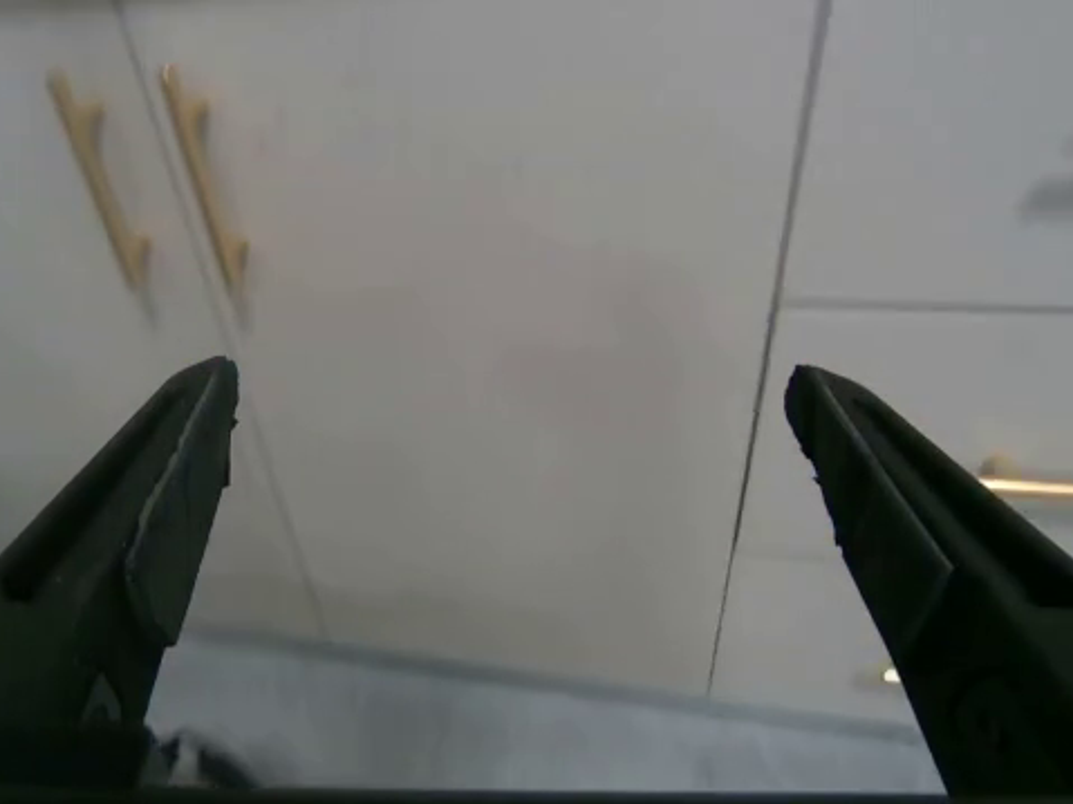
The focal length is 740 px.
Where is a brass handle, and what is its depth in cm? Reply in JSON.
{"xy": [189, 108], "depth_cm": 44.1}
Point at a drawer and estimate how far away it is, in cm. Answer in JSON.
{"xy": [966, 202], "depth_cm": 38.6}
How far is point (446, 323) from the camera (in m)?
0.504
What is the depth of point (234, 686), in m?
0.876
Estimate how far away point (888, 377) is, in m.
0.458
